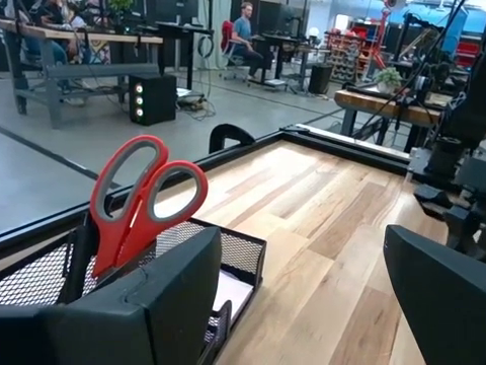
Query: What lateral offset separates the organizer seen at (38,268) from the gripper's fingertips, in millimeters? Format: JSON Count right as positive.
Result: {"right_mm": -166}
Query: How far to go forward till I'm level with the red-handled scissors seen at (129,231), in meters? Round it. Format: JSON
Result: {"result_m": 0.10}
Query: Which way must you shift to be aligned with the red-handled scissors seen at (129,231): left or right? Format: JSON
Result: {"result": "left"}
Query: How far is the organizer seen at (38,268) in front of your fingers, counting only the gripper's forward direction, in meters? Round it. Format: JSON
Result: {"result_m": 0.08}
